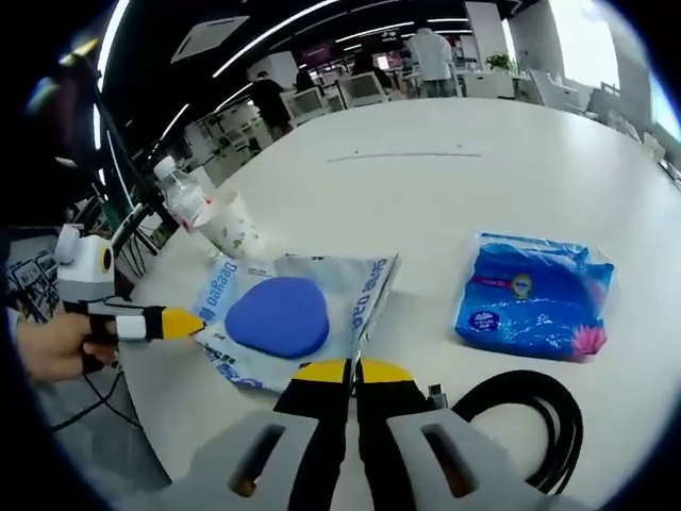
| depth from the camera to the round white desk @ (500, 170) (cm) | 25 |
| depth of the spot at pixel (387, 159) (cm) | 35 |
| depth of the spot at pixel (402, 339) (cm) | 15 |
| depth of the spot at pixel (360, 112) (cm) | 74 |
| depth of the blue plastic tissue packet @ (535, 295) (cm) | 12 |
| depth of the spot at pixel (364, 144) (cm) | 44 |
